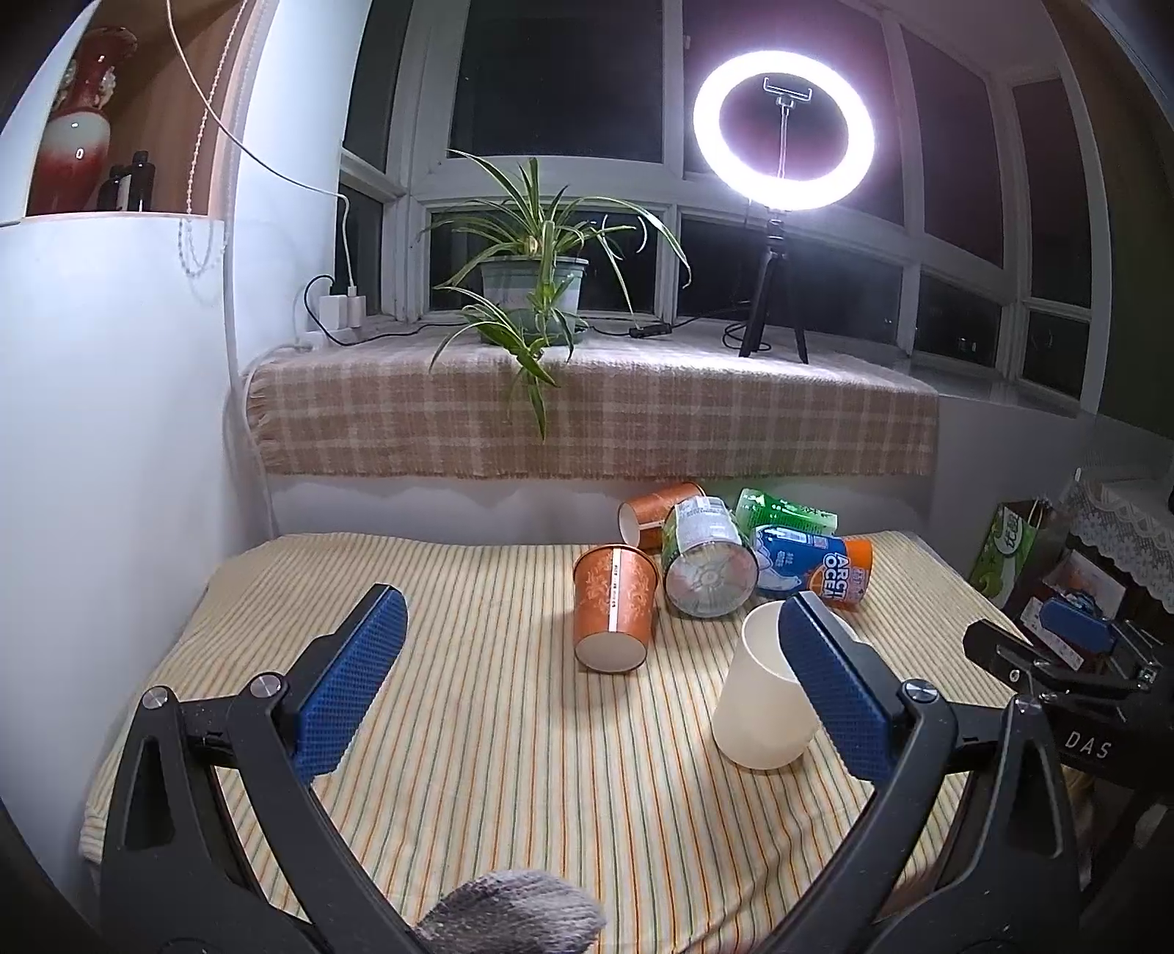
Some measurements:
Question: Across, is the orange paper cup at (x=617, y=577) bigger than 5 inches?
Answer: No.

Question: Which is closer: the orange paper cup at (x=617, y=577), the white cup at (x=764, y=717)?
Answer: The white cup.

